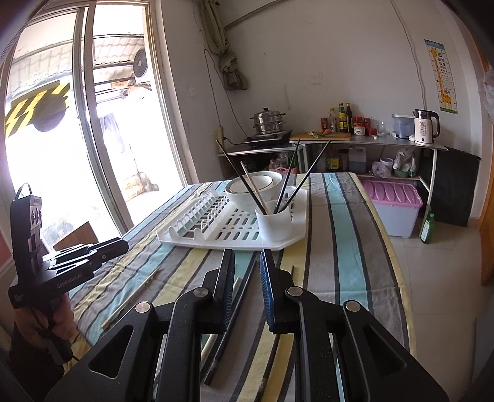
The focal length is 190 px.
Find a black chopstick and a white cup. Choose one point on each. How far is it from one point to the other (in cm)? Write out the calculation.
Black chopstick: at (259, 205), depth: about 39.1 cm
White cup: at (275, 228), depth: about 35.7 cm
Gap in the image plane: about 5.1 cm
Depth gap = 39.1 - 35.7 = 3.4 cm
Straight-line distance = sqrt(gap in the image plane^2 + depth gap^2) = sqrt(5.1^2 + 3.4^2) = 6.1 cm
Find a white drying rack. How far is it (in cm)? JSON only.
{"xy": [210, 229], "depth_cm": 45.7}
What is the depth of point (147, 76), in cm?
177.6
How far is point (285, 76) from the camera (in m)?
1.416
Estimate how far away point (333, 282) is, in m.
0.262
